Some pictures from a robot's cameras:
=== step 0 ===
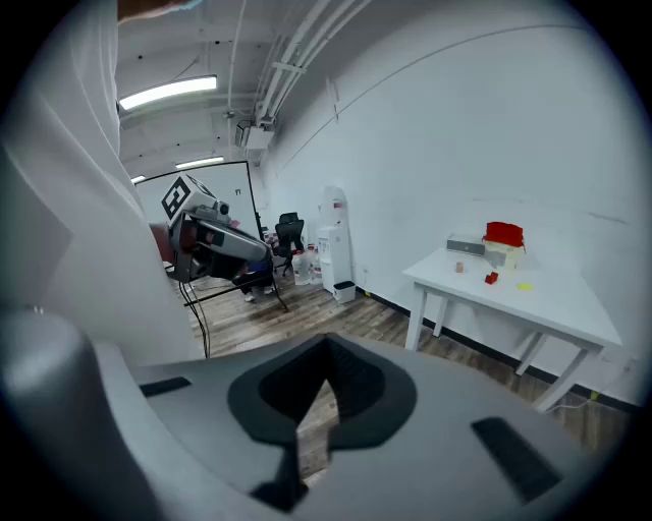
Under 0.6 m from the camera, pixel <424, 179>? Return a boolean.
false
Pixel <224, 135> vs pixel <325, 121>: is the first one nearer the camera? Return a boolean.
false
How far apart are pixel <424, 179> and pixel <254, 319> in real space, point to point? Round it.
~2.0 m
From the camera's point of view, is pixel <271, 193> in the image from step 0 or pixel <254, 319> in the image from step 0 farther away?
pixel <271, 193> in the image from step 0
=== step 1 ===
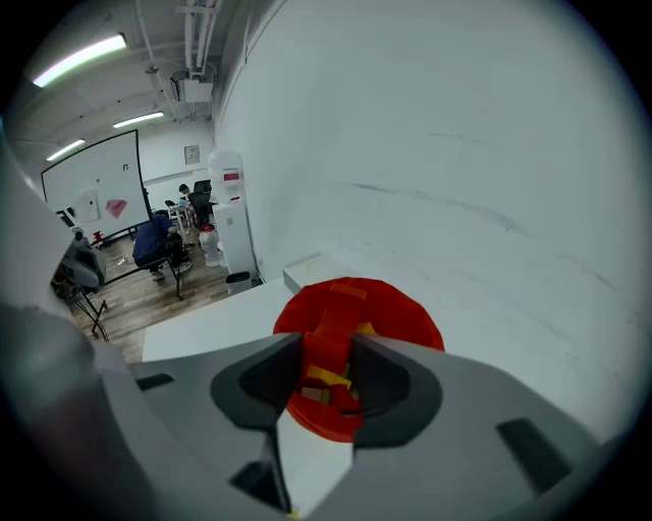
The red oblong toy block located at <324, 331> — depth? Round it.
~0.1 m
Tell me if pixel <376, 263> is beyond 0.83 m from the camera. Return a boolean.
false
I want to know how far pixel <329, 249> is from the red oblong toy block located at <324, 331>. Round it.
~0.4 m
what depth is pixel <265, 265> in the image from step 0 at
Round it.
~1.7 m
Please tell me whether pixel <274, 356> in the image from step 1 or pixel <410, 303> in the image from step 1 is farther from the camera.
pixel <410, 303> in the image from step 1
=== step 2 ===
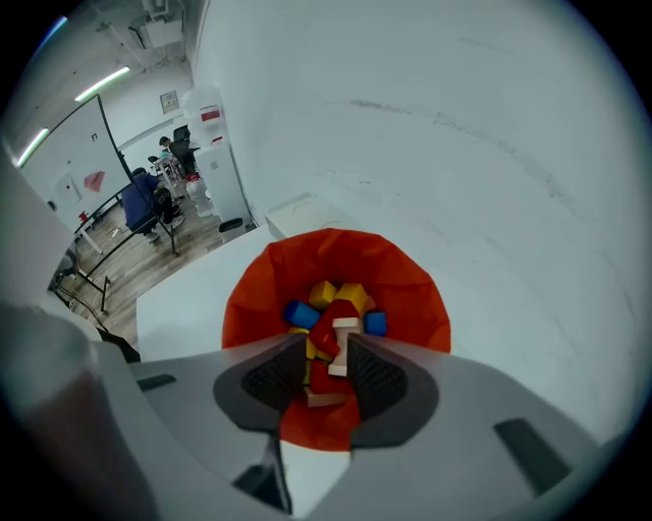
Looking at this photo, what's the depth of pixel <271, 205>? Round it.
~0.7 m
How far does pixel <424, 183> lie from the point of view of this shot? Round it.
~0.2 m
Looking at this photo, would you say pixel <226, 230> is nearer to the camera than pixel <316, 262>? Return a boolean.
false
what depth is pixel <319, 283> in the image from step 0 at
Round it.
~2.1 m
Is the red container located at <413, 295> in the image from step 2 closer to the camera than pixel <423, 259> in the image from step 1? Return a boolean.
true
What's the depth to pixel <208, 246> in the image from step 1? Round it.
~1.6 m
